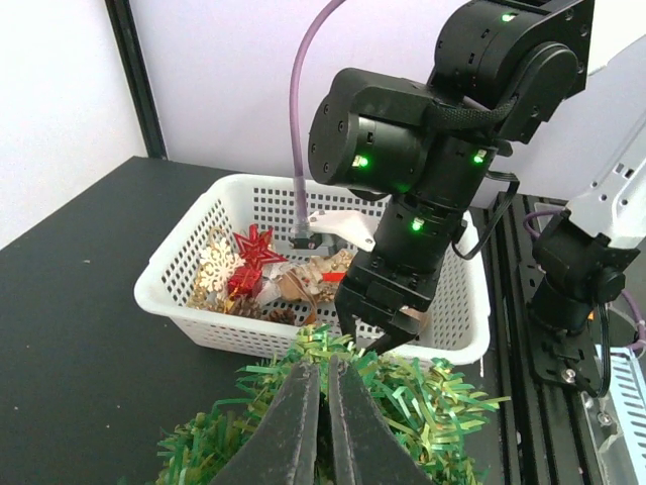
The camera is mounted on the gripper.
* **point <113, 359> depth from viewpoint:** 45.1 centimetres
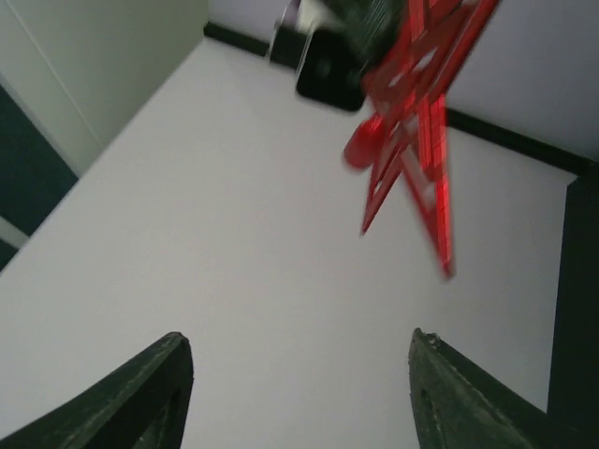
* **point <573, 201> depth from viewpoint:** 76.1 centimetres
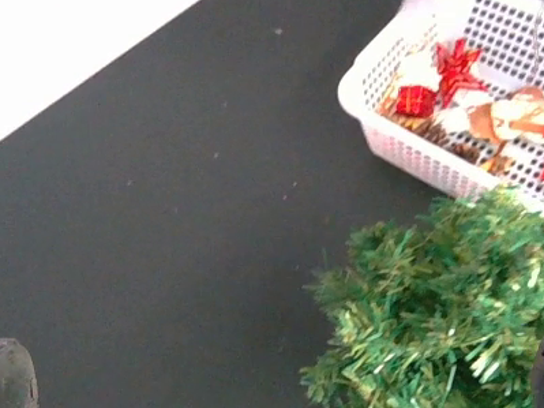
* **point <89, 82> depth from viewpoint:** 72.6 centimetres
